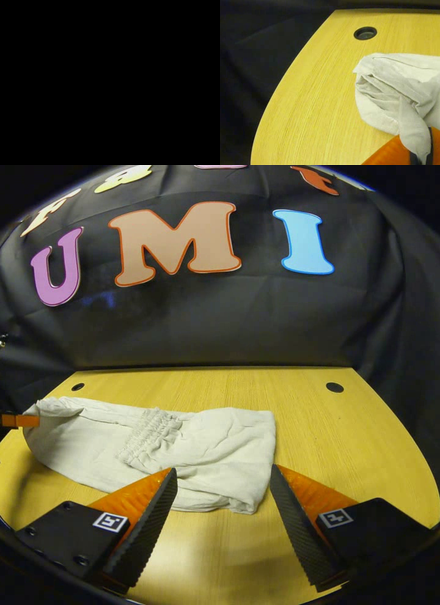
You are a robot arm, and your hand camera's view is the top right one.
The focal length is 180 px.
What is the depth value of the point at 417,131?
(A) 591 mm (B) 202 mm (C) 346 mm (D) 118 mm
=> (D) 118 mm
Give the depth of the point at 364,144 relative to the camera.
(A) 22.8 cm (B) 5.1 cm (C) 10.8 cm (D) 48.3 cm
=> (A) 22.8 cm
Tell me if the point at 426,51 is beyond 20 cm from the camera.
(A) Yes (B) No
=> (A) Yes
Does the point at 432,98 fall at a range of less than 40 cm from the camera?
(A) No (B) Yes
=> (B) Yes
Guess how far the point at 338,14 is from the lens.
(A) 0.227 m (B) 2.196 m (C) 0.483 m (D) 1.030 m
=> (C) 0.483 m
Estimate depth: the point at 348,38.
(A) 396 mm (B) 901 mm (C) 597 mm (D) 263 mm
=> (A) 396 mm
